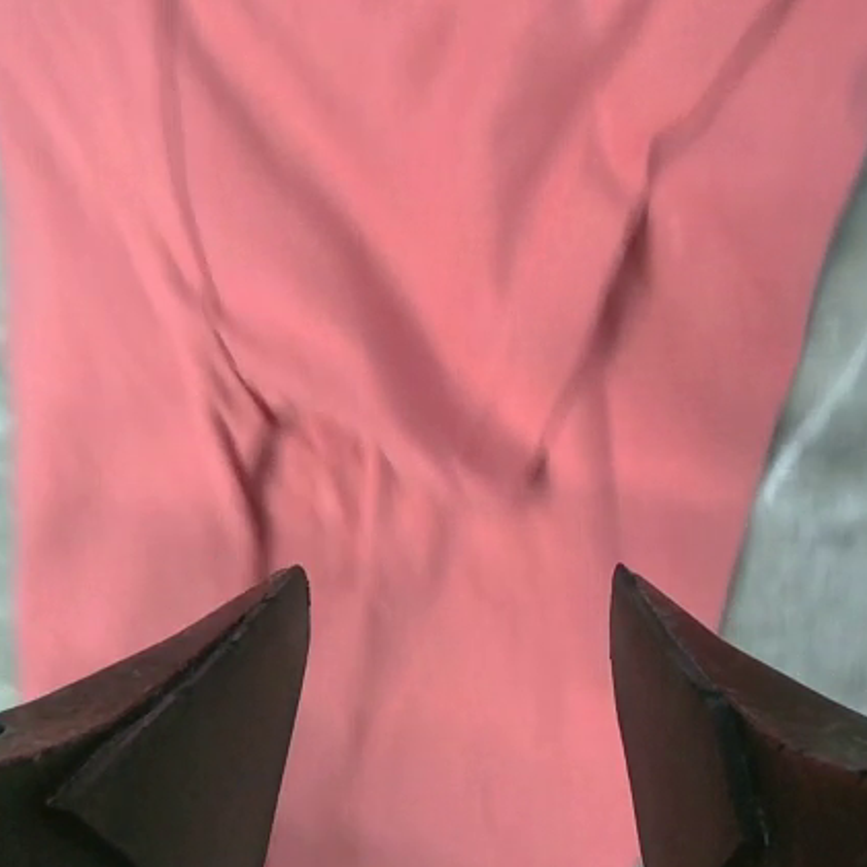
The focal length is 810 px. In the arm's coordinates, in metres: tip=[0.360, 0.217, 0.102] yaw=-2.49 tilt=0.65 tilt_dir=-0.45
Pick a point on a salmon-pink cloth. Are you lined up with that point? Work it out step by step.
Salmon-pink cloth: pixel (410, 299)
Where the gripper would land if lowered straight down: (572, 466)
Error right in the picture: about -0.047 m
Error up in the picture: about 0.045 m
Picture right, in the arm's axes = (cos(yaw), sin(yaw)) = (cos(-2.49), sin(-2.49)) = (-0.795, -0.606)
Picture up, in the arm's axes = (-sin(yaw), cos(yaw)) = (0.606, -0.795)
Move = error right * picture right + error up * picture up = -0.047 * (-0.795, -0.606) + 0.045 * (0.606, -0.795) = (0.065, -0.007) m
Goal = tip + move = (0.360, 0.217) + (0.065, -0.007) = (0.425, 0.210) m
Distance to move = sqrt(0.065^2 + (-0.007)^2) = 0.065 m
Lined up (within 0.02 m)? 0.065 >= 0.02, so no
